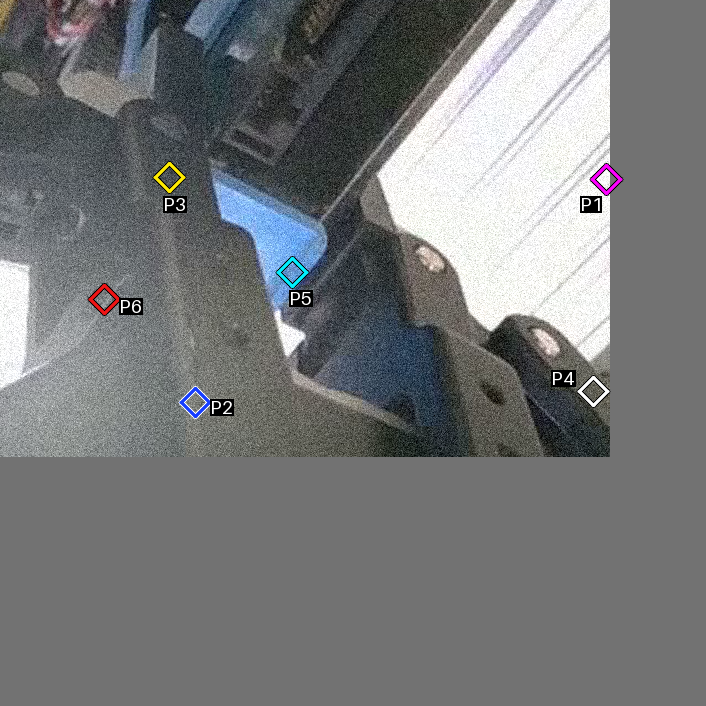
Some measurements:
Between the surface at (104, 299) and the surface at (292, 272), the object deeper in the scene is the surface at (292, 272).
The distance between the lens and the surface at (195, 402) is 7.3 centimeters.
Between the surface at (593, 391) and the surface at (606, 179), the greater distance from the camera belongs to the surface at (606, 179).
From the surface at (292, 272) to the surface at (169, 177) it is 3.1 centimeters.
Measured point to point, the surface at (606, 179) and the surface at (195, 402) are 45.4 centimeters apart.
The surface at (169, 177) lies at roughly 10.0 centimeters from the camera.
